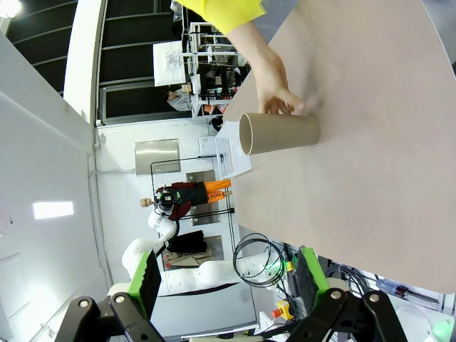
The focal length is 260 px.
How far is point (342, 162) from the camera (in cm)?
46.4
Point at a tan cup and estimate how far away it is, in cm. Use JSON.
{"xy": [263, 132], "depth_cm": 48.0}
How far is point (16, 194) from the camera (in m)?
1.797
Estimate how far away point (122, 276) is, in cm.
408.0
